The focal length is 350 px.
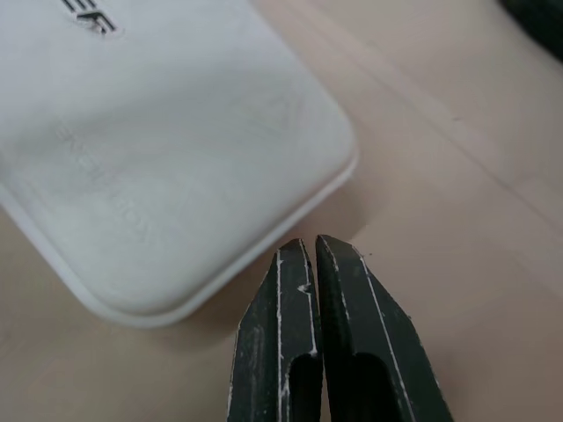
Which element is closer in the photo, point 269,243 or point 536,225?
point 269,243

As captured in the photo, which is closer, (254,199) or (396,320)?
(396,320)

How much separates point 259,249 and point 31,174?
0.06m

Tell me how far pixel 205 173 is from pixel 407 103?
0.11m

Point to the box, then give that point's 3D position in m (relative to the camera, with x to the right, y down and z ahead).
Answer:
(157,149), at (-0.031, -0.016, 0.090)

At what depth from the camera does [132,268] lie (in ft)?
0.26

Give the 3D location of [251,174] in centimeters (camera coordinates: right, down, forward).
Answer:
(-0.7, -1.0, 9.4)

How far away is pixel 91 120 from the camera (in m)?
0.09

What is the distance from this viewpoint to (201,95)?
0.10m

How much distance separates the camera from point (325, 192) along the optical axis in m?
0.11

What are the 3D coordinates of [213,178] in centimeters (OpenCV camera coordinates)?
(-1.7, -0.8, 9.0)

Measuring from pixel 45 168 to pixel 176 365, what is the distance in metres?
0.06

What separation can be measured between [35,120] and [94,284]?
49 millimetres

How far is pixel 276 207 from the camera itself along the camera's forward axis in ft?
0.30

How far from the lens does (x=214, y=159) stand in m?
0.09

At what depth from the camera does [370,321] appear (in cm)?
6.3

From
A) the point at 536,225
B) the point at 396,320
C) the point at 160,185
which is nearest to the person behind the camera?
the point at 396,320

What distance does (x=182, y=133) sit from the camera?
93 millimetres
